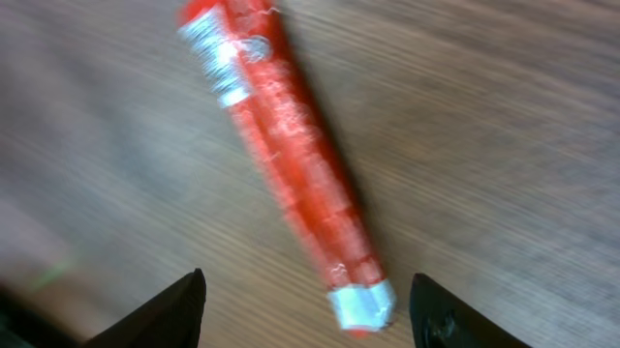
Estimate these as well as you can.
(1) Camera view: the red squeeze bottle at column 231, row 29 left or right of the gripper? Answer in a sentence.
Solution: With respect to the fingers, the red squeeze bottle at column 231, row 29 is located on the left.
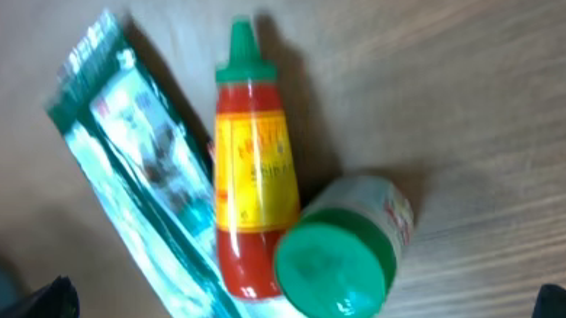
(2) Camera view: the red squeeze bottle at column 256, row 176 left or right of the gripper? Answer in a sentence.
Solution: With respect to the fingers, the red squeeze bottle at column 256, row 176 is located on the left.
